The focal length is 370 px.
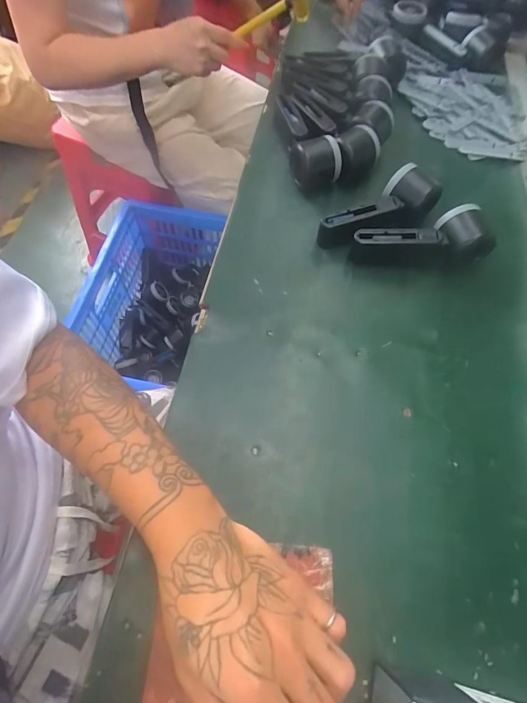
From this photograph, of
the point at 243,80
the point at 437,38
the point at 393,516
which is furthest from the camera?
the point at 243,80

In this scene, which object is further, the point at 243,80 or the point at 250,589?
the point at 243,80

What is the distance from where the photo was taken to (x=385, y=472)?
0.361 metres

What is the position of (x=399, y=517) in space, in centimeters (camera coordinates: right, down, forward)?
(12.6, 15.4, 34.6)

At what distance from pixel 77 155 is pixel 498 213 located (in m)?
0.962

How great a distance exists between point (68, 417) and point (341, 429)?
0.811ft

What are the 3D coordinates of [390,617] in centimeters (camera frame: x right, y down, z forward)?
(10.7, 22.4, 31.5)

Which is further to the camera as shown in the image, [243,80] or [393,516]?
[243,80]

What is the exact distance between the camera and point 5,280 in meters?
0.296

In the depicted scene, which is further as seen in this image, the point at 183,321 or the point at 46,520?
the point at 183,321

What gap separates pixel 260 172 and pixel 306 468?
40.5cm

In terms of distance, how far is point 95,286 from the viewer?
87.2cm

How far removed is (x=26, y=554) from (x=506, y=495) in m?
0.500

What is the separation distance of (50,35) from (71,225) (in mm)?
887

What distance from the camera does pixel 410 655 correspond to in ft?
0.991

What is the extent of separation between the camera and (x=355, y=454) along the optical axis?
1.196 feet

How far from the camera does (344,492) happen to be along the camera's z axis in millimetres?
351

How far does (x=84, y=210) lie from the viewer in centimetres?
109.9

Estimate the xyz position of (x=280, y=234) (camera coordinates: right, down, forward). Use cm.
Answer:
(2.2, -15.1, 48.4)

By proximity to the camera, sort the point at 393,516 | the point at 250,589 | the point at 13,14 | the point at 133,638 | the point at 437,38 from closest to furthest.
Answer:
the point at 250,589, the point at 133,638, the point at 393,516, the point at 13,14, the point at 437,38

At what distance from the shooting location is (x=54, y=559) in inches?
16.84

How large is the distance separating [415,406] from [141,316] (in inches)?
31.10

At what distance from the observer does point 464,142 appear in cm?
58.2
